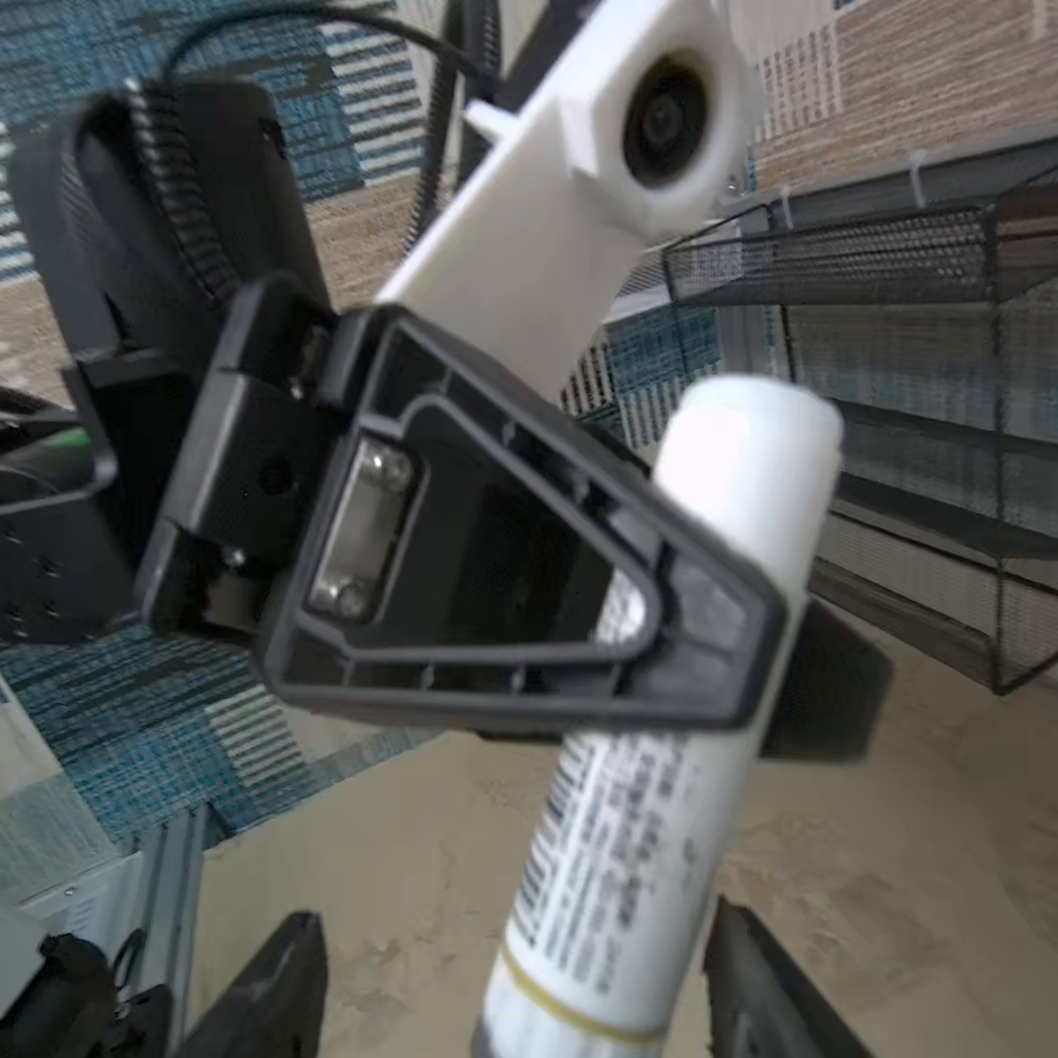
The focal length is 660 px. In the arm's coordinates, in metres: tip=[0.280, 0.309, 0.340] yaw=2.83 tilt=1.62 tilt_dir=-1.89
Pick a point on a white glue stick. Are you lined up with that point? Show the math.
White glue stick: at (648, 790)
Going straight down, the gripper lands at: (510, 953)
Offset right in the image ≈ 0.024 m
Offset up in the image ≈ -0.002 m
Image right, in the arm's axes = (cos(yaw), sin(yaw)) = (cos(2.83), sin(2.83)) = (-0.952, 0.307)
Image up, in the arm's axes = (-sin(yaw), cos(yaw)) = (-0.307, -0.952)
Move = offset right × image right + offset up × image up = 0.024 × (-0.952, 0.307) + (-0.002) × (-0.307, -0.952) = (-0.022, 0.009) m
New position = tip + move = (0.280, 0.309) + (-0.022, 0.009) = (0.258, 0.318) m
Length of the move = √((-0.022)² + 0.009²) = 0.024 m
Lined up (within 0.02 m)? 0.024 ≥ 0.02, so no
